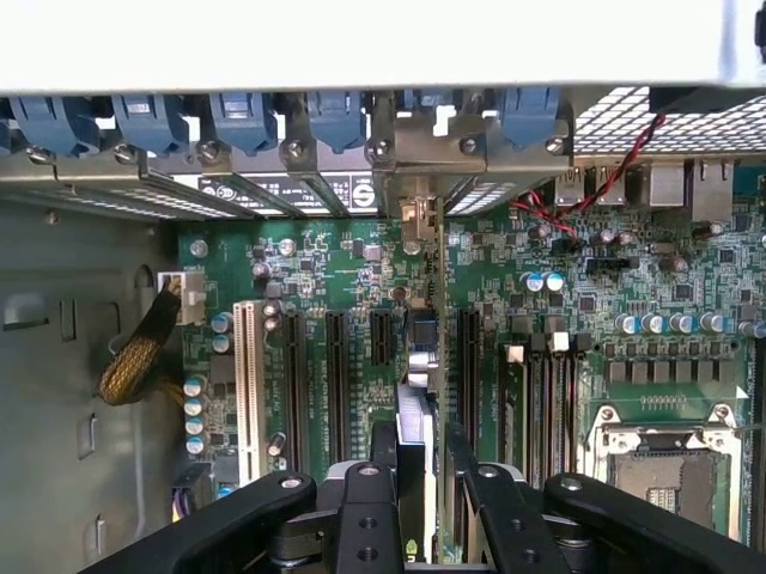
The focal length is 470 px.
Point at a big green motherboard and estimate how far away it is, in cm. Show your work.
Position in the image: (600, 353)
Edges: (187, 375), (755, 354)
Apparent size = sqrt((755 - 187)**2 + (375 - 354)**2) = 568 px
Actual size ~ 27.3 cm
Depth = focal length * actual size / apparent size = 470 * 27.3 / 568 = 22.6 cm
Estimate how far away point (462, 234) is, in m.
0.221
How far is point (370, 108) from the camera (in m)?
0.105
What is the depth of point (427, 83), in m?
0.069
